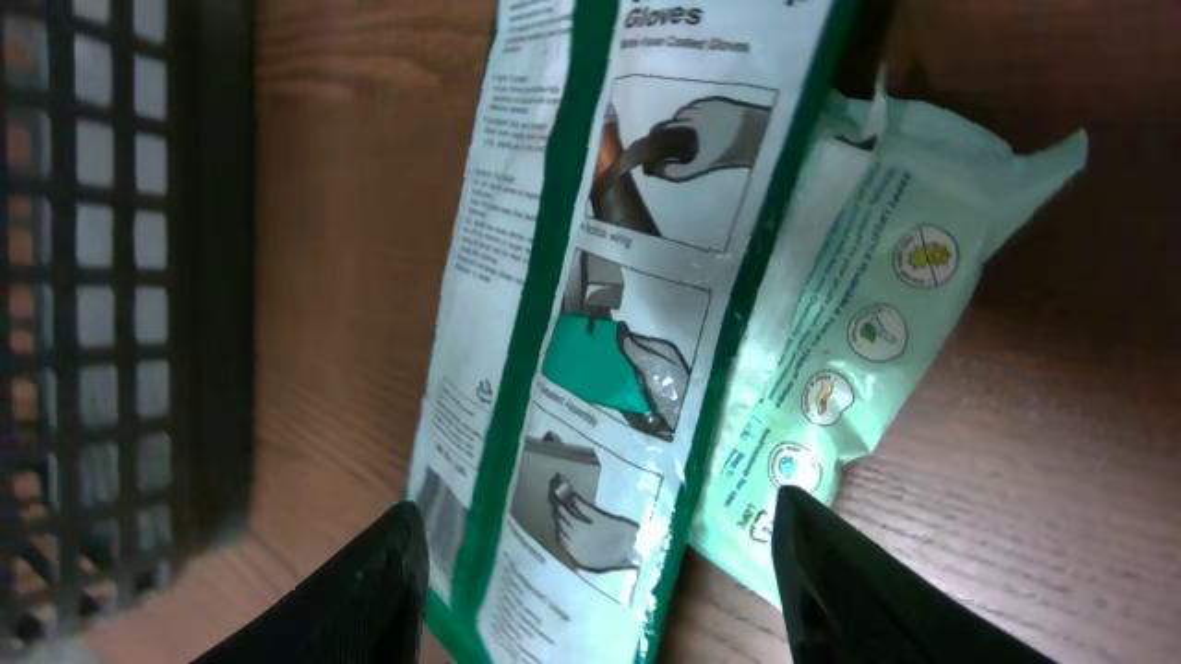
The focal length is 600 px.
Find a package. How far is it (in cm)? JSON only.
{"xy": [949, 192], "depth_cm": 12.0}
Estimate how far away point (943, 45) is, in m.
0.14
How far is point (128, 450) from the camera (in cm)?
28.5
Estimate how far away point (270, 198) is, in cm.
32.5
